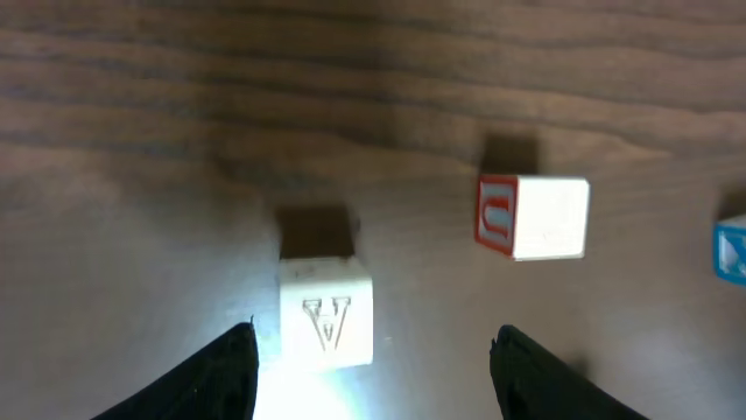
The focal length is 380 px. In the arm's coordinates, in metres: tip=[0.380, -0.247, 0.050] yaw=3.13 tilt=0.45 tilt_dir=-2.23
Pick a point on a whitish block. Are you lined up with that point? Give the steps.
Whitish block: at (324, 284)
Where the gripper would land: (348, 306)
Gap right in the image: about -0.008 m
Gap up in the image: about 0.008 m
Image right, in the arm's axes = (cos(yaw), sin(yaw)) = (cos(3.13), sin(3.13)) = (-1.000, 0.012)
Image up, in the arm's axes = (-sin(yaw), cos(yaw)) = (-0.012, -1.000)
Move = gap right * image right + gap up * image up = -0.008 * (-1.000, 0.012) + 0.008 * (-0.012, -1.000) = (0.008, -0.008) m
Target = tip + move = (0.380, -0.247) + (0.008, -0.008) = (0.388, -0.255) m
Distance to move = sqrt(0.008^2 + (-0.008)^2) = 0.011 m
Lined up (within 0.02 m)? 0.011 < 0.02, so yes
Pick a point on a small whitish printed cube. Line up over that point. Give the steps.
Small whitish printed cube: at (729, 238)
Where the gripper would land: (348, 306)
Gap right in the image: about 0.204 m
Gap up in the image: about 0.011 m
Image right, in the arm's axes = (cos(yaw), sin(yaw)) = (cos(3.13), sin(3.13)) = (-1.000, 0.012)
Image up, in the arm's axes = (-sin(yaw), cos(yaw)) = (-0.012, -1.000)
Move = gap right * image right + gap up * image up = 0.204 * (-1.000, 0.012) + 0.011 * (-0.012, -1.000) = (-0.204, -0.009) m
Target = tip + move = (0.380, -0.247) + (-0.204, -0.009) = (0.176, -0.256) m
Distance to move = sqrt((-0.204)^2 + (-0.009)^2) = 0.204 m
Already lined up (within 0.02 m)? 0.204 >= 0.02, so no
